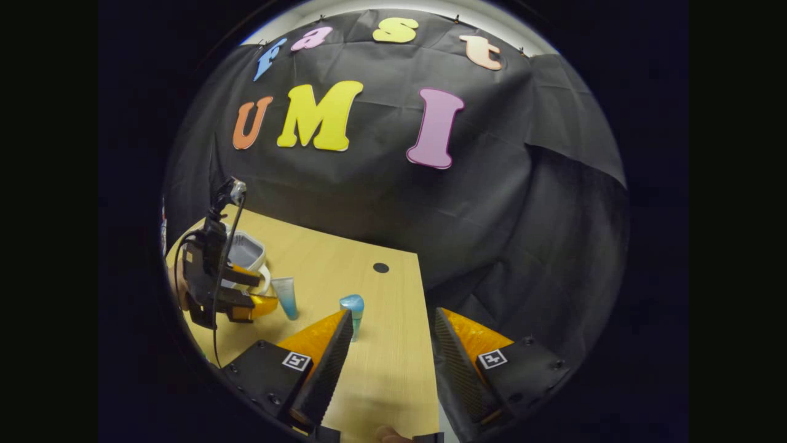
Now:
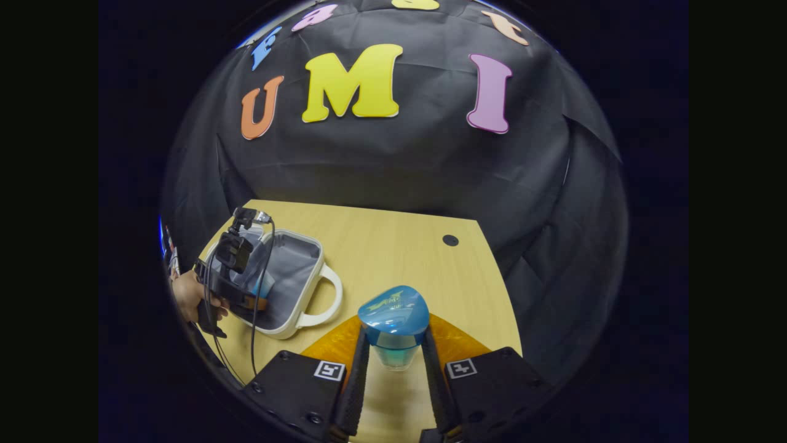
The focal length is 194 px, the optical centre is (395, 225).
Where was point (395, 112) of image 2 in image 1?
[345, 147]
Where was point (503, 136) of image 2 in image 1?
[447, 172]
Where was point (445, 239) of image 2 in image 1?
[376, 266]
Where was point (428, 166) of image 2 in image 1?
[371, 197]
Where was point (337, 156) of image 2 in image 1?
[298, 181]
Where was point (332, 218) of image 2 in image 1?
[285, 234]
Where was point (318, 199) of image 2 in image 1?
[280, 216]
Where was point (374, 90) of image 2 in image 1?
[332, 126]
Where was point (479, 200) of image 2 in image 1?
[420, 234]
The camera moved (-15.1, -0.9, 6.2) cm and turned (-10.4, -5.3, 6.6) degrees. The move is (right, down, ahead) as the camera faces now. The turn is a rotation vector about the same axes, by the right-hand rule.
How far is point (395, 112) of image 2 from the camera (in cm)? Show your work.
Match in image 1: (345, 147)
Lens distortion: too large to triangulate
Depth ≈ 48.9 cm
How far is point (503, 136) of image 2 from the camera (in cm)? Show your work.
Match in image 1: (447, 172)
Lens distortion: too large to triangulate
Depth ≈ 50.0 cm
